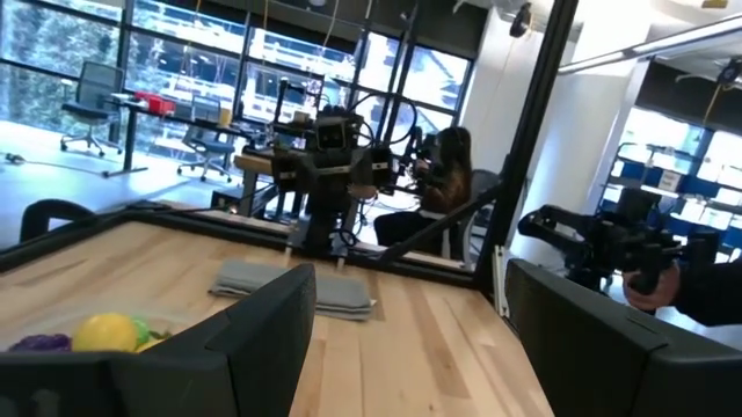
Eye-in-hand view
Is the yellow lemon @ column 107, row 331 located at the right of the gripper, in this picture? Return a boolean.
false
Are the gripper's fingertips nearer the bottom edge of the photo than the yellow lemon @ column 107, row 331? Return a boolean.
False.
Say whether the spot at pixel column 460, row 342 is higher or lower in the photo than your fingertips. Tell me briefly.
The spot at pixel column 460, row 342 is lower in the photo.
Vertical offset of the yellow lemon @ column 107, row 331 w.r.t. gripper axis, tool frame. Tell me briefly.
I'd say 13.5 centimeters down.
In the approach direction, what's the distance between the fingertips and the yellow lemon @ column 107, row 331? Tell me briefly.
Approximately 14.8 centimeters.
